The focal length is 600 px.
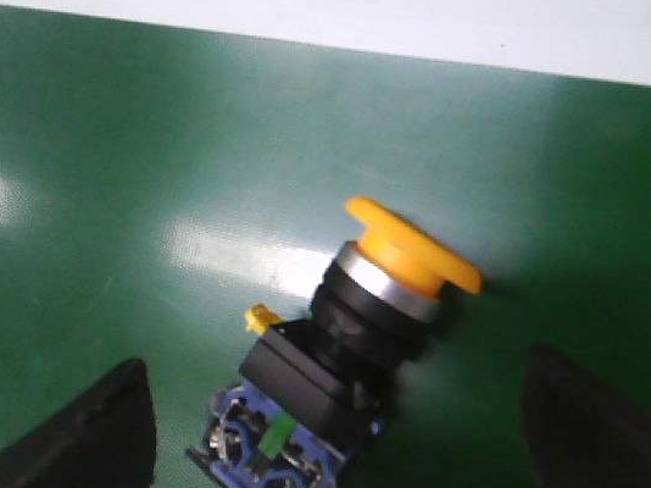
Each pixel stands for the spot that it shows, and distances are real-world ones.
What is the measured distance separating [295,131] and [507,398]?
98 millimetres

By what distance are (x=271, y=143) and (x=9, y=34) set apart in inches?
4.35

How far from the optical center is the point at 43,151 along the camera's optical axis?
0.207 metres

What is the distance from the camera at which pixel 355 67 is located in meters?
0.182

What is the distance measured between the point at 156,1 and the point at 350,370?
0.143 metres

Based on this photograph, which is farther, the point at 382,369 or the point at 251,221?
the point at 251,221

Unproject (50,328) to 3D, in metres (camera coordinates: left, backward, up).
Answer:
(0.089, -0.198, -0.028)

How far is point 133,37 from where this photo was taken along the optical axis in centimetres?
20.3

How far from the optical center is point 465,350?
0.165 metres

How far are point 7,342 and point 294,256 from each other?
4.02 inches

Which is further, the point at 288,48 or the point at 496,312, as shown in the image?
the point at 288,48

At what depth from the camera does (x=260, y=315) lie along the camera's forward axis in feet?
0.575

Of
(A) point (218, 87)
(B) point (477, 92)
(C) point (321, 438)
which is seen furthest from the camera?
(A) point (218, 87)

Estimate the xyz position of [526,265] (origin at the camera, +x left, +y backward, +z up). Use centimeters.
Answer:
(-5.4, -16.3, -0.6)

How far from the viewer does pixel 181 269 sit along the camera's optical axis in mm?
189

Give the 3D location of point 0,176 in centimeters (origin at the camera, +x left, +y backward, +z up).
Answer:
(11.3, -21.1, 2.3)

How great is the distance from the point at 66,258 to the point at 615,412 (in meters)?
0.171

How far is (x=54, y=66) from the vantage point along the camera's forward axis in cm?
21.0

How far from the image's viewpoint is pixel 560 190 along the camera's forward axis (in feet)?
0.532

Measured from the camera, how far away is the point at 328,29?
19.0 centimetres

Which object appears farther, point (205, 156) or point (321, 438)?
point (205, 156)

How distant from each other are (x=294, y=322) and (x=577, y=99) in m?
0.098

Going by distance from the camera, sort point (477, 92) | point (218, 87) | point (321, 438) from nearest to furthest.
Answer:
point (321, 438), point (477, 92), point (218, 87)
